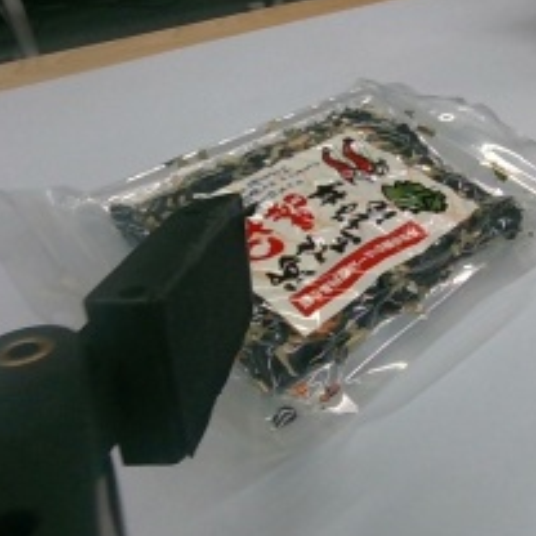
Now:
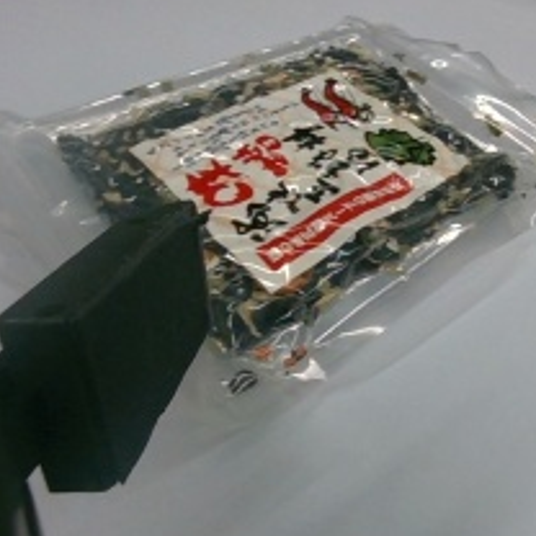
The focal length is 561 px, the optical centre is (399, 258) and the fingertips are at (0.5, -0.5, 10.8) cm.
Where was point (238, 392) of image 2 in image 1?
[281, 426]
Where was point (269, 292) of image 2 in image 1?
[302, 336]
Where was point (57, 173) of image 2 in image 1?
[112, 239]
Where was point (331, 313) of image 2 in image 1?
[358, 352]
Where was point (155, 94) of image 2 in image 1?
[192, 162]
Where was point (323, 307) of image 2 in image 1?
[351, 347]
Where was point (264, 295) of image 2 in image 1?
[298, 338]
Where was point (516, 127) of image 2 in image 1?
[520, 171]
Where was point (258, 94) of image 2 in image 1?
[284, 156]
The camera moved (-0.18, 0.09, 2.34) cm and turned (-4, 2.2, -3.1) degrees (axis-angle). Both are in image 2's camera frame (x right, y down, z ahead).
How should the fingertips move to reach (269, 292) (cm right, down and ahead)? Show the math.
Match in image 1: (302, 336)
Lens distortion: small
Without the rotation = (302, 336) rotated by (4, -2.2, 3.1) degrees = (277, 291)
Shift in x = 277 - 269 = 8 px, too small to triangulate
Estimated depth ≈ 20.6 cm
Right of the camera = (x - centre x) × depth / focal length = (269 - 399) × 20.6 / 561 = -4.8 cm
Down from the camera = (y - centre y) × depth / focal length = (292 - 258) × 20.6 / 561 = 1.2 cm
Offset = (right, down, depth) - fingertips = (-4.8, 1.2, 20.6) - (0.5, -0.5, 10.8) = (-5.3, 1.7, 9.8) cm
Between the fingers? no
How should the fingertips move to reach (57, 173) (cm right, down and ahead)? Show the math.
Match in image 1: (112, 239)
Lens distortion: small
Without the rotation = (112, 239) rotated by (4, -2.2, 3.1) degrees = (85, 182)
Shift in x = 85 - 57 = 28 px
Pixels from centre = 85 - 399 = -314 px
Depth = (focal length × move right - pixels from centre × move ahead) / shift = (561 × (-0.18) - (-314) × 2.34) / 28 = (-100.98 - (-734.76)) / 28 = 633.78 / 28 = 22.6 cm
Right of the camera = (x - centre x) × depth / focal length = (57 - 399) × 22.6 / 561 = -13.8 cm
Down from the camera = (y - centre y) × depth / focal length = (173 - 258) × 22.6 / 561 = -3.4 cm
Offset = (right, down, depth) - fingertips = (-13.8, -3.4, 22.6) - (0.5, -0.5, 10.8) = (-14.3, -2.9, 11.8) cm
Between the fingers? no
